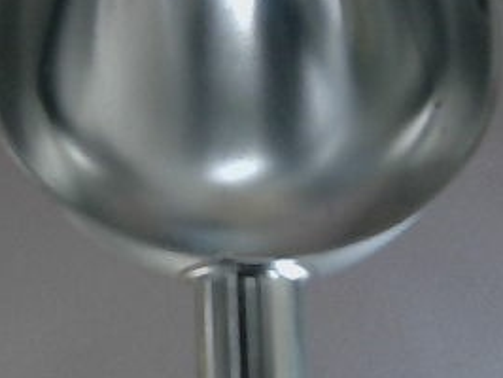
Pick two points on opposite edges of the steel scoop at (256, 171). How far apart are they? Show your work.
Actual span ≈ 6.4 cm
Edges: (33, 171), (452, 171)
Apparent span = 452 − 33 = 419 px
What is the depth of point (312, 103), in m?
0.120
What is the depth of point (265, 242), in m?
0.116
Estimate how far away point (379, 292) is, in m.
0.444
